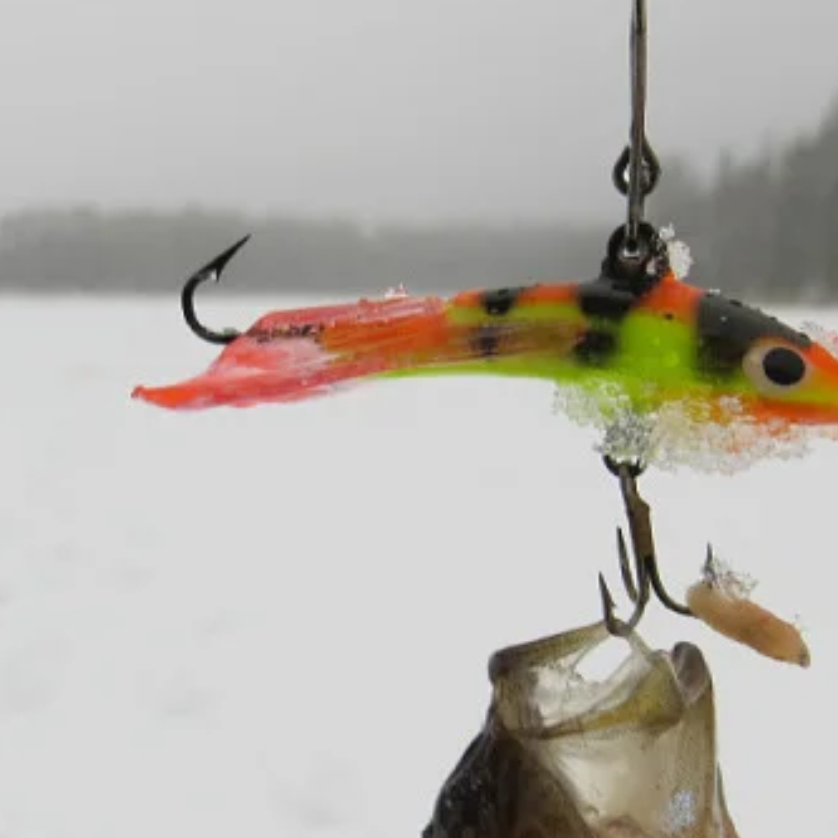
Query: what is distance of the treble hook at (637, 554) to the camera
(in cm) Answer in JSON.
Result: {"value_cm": 13.4}
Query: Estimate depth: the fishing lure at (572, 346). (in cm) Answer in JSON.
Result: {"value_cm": 12.5}
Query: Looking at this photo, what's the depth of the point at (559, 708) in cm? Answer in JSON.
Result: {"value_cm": 12.4}
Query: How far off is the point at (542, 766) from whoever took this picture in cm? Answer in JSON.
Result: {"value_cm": 12.1}
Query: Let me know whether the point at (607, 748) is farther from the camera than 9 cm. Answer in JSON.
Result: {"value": true}
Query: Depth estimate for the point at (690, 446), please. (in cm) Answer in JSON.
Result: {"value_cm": 12.5}
